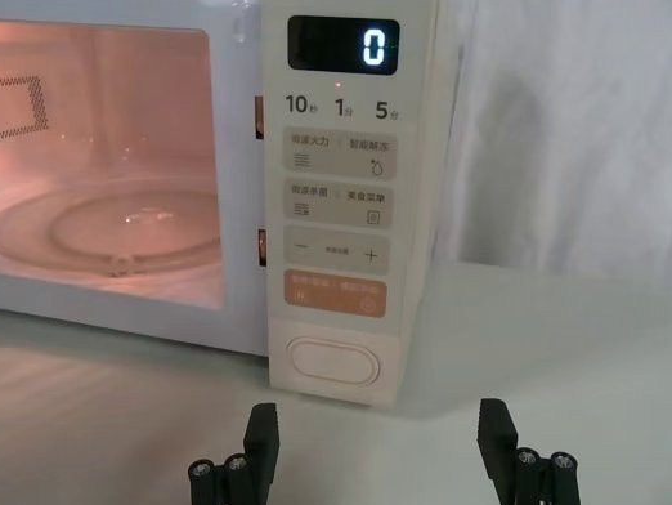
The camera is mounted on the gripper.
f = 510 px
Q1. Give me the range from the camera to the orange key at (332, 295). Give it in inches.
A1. 11.2

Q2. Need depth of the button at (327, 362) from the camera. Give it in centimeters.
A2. 30.6

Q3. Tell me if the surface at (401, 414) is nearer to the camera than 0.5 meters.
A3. Yes

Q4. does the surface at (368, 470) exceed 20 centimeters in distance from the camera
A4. Yes

